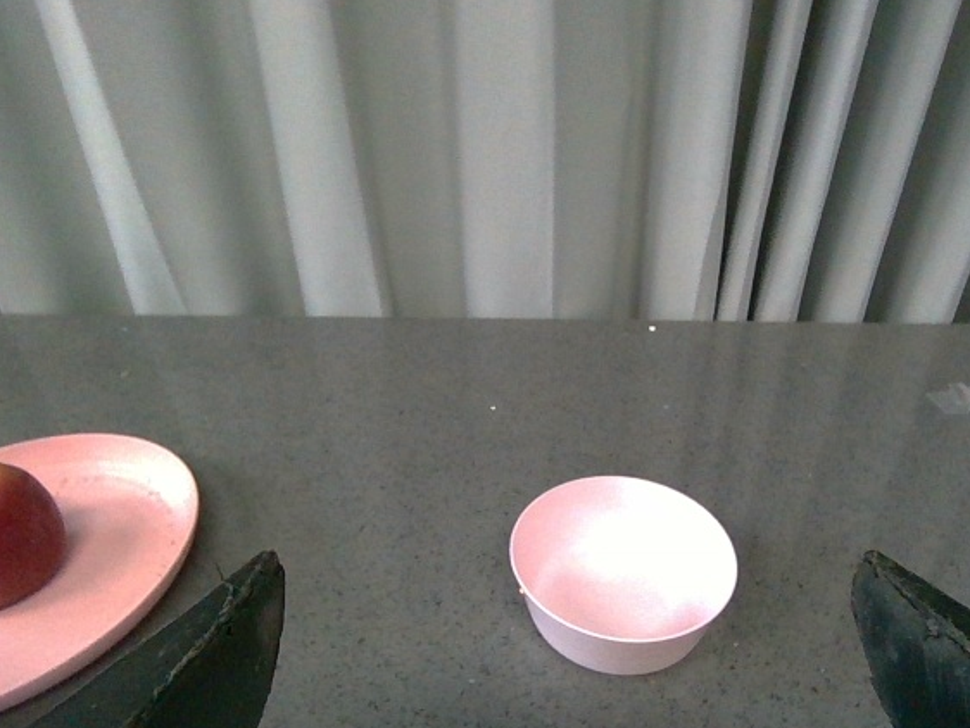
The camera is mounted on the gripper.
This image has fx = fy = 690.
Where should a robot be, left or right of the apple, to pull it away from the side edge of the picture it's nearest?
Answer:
Right.
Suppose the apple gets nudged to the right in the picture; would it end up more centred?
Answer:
Yes.
